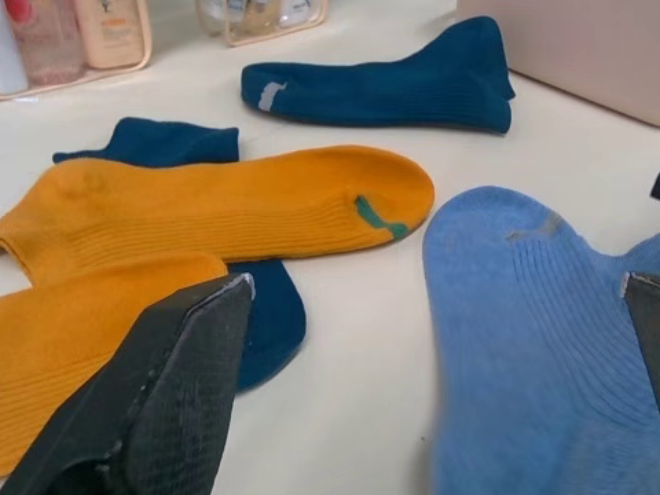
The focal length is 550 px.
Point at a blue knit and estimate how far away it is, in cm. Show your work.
Location: (453, 83)
Endpoints: (257, 64), (508, 75)
Apparent span = sqrt((508 - 257)^2 + (75 - 64)^2) = 251 px
Real span: about 18.5 cm
Depth = focal length * real span / apparent span = 550 * 18.5 / 251 = 40.5 cm
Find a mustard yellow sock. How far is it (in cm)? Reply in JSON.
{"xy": [92, 213], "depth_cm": 27.1}
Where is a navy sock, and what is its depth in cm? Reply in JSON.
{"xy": [140, 142], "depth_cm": 31.5}
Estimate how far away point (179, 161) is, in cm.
30.4
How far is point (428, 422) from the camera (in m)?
0.212
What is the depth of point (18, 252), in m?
0.239
